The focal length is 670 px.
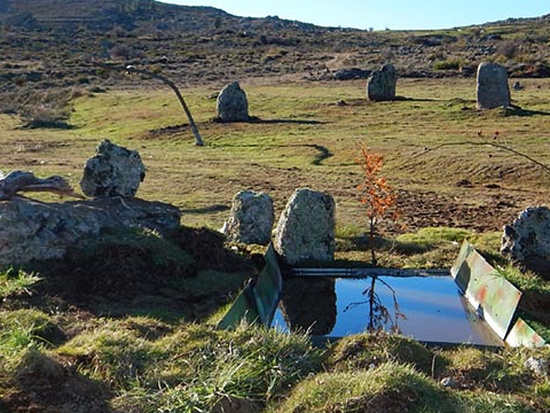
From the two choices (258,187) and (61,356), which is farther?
(258,187)

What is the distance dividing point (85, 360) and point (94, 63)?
188 feet

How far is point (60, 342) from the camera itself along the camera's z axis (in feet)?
21.2

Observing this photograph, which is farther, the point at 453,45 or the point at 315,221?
the point at 453,45

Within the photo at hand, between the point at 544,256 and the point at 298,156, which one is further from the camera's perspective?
the point at 298,156

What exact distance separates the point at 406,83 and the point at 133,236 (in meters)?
29.0

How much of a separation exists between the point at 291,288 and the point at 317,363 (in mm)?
3347

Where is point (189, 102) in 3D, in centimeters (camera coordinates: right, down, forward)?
(-424, -521, 3349)

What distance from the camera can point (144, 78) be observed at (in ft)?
158

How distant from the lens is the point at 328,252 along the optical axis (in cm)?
983

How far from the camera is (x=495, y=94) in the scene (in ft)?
78.6

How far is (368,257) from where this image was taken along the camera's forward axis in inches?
403

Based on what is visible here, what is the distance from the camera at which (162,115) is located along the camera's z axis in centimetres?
3049

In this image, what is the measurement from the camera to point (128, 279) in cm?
825

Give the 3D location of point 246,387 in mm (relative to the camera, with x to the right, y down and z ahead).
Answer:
(-217, 1427, 5328)

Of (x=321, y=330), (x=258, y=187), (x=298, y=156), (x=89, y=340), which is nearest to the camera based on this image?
(x=89, y=340)

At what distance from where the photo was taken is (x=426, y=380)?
17.3 feet

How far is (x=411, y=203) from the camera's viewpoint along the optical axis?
14.4m

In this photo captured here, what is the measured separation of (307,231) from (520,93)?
2173cm

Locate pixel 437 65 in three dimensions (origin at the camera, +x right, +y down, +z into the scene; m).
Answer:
(10.39, -8.99, 41.91)

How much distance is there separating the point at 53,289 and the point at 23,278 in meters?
0.34

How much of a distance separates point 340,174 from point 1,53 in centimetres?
6372

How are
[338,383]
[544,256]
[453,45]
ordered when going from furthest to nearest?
[453,45], [544,256], [338,383]
